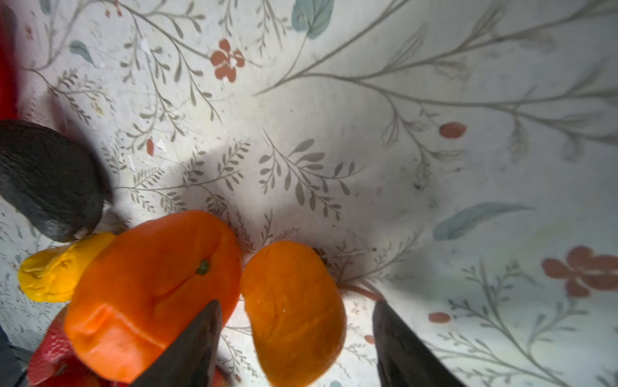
**Question:** Would the spot at (270, 161) be farther from the viewpoint than the smaller orange seen at (290, 294)? Return JSON.
**Answer:** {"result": true}

**Question:** Is distance camera to the bigger orange seen at (150, 291) smaller than 53 millimeters? Return JSON.
**Answer:** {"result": false}

**Question:** From the smaller orange seen at (290, 294), how far is the bigger orange seen at (150, 291), in mm? Return JSON.
**Answer:** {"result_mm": 56}

**Question:** how far apart the spot at (276, 177) and the spot at (174, 173)
Give it in mm. Return JSON.
**Answer:** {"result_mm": 75}

